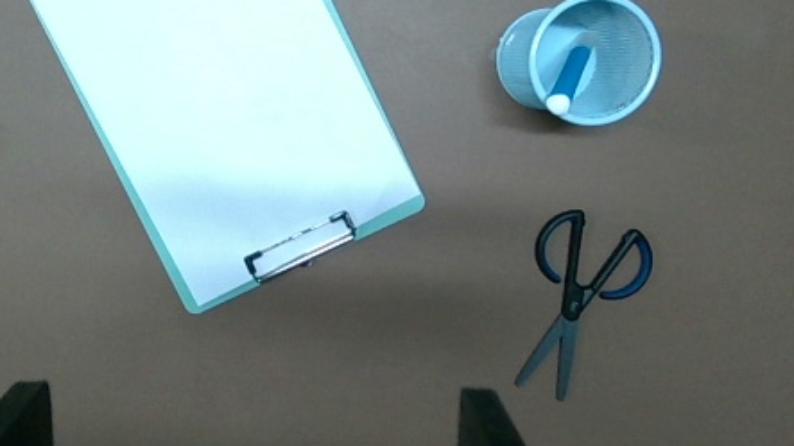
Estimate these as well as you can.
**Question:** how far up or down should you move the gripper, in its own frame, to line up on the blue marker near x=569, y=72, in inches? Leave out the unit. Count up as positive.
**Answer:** 3.0

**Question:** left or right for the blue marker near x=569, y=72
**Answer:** right

